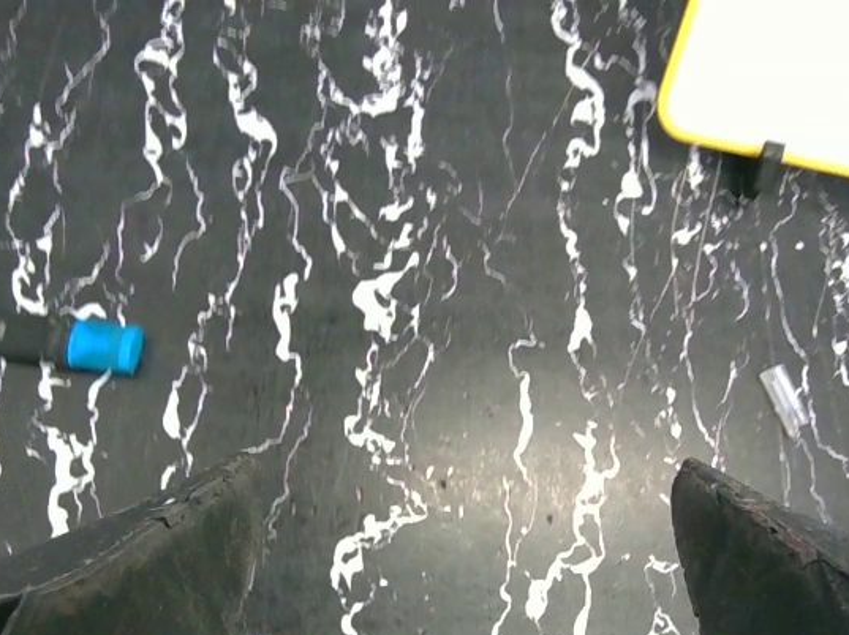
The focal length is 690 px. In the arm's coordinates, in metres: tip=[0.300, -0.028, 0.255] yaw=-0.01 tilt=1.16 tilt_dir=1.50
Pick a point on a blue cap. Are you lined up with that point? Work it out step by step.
Blue cap: pixel (105, 348)
Where the gripper would land if lowered straight down: (409, 537)
Offset right in the image ~ -0.166 m
Offset up in the image ~ 0.096 m
Image right, in the arm's axes = (cos(yaw), sin(yaw)) = (cos(-0.01), sin(-0.01)) = (1.000, -0.010)
Image up, in the arm's axes = (-sin(yaw), cos(yaw)) = (0.010, 1.000)
Move = offset right * image right + offset up * image up = -0.166 * (1.000, -0.010) + 0.096 * (0.010, 1.000) = (-0.165, 0.098) m
Goal = tip + move = (0.300, -0.028) + (-0.165, 0.098) = (0.135, 0.070) m
Distance to move = sqrt((-0.165)**2 + 0.098**2) = 0.192 m
Lined up (within 0.02 m)? 0.192 >= 0.02, so no
